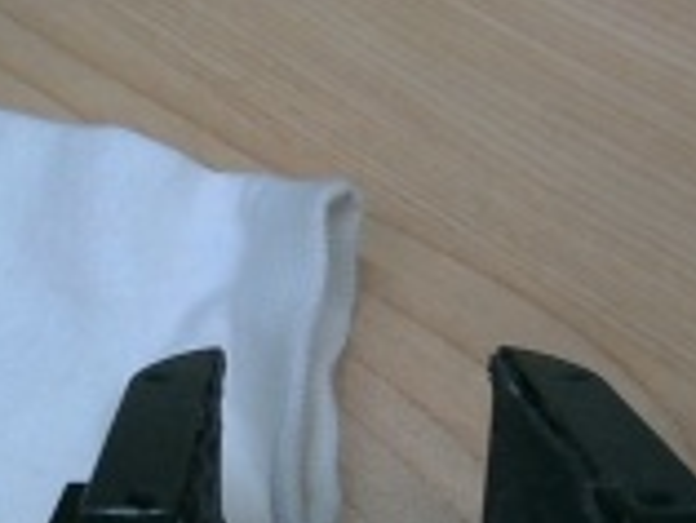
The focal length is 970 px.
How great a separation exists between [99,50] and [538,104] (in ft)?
0.270

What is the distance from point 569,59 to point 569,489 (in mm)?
116

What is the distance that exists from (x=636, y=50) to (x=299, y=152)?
0.208 feet

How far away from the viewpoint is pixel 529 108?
0.173 meters

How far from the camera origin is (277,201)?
14.8 centimetres

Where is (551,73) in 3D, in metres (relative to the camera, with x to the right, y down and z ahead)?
(0.036, -0.033, 0.178)

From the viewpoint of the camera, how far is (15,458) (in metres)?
0.128

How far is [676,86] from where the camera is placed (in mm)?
175

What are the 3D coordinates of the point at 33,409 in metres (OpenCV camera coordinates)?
(-0.045, 0.021, 0.133)

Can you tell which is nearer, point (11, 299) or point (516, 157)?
point (11, 299)

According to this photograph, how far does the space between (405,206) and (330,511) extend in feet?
0.181

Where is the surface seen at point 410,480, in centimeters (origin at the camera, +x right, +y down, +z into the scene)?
(0.8, 3.0, 13.1)

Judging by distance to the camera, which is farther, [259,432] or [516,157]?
[516,157]

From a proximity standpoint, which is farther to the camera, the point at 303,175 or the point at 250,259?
the point at 303,175

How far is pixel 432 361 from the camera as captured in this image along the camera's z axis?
142 mm

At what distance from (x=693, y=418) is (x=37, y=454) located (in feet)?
0.298

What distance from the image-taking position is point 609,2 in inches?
7.42

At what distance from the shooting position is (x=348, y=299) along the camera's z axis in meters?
0.147

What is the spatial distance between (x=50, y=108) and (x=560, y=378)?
119 mm

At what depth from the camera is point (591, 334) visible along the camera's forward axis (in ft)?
0.473

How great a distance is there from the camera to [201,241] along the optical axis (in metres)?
0.148
